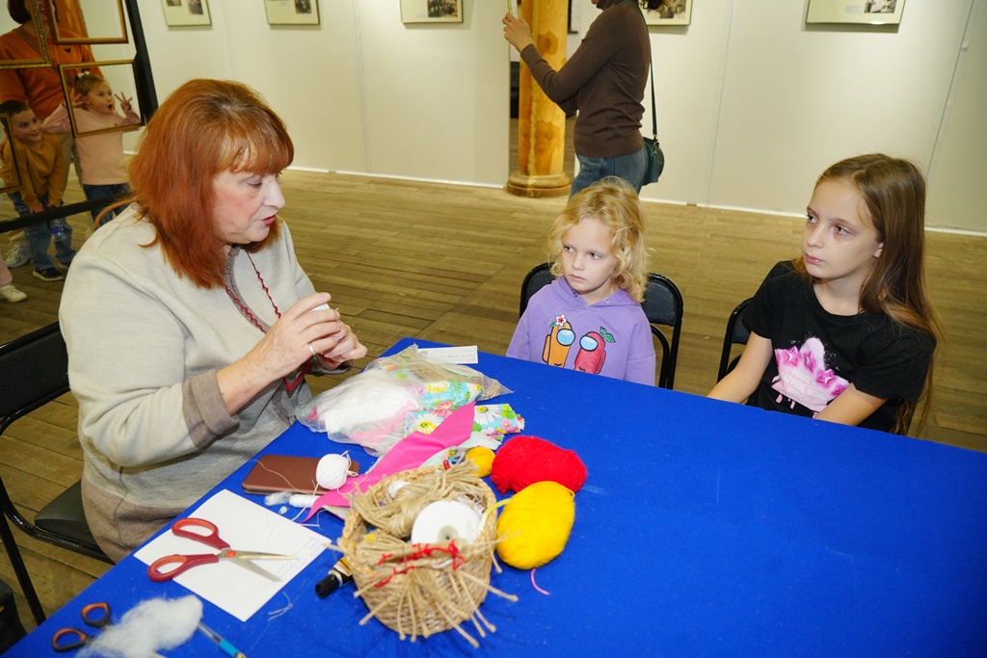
Q: Can you estimate how long the red-handled scissors at column 206, row 559 is?
A: 0.19m.
Q: What is the distance between the camera and the clear plastic bag at column 395, row 401?
A: 1.30m.
Q: Determine whether the raffia bundle is narrower than 0.41m. Return a boolean.
A: True
Q: Tell me the actual length of the red ball of yarn at column 536, row 464.
A: 0.13m.
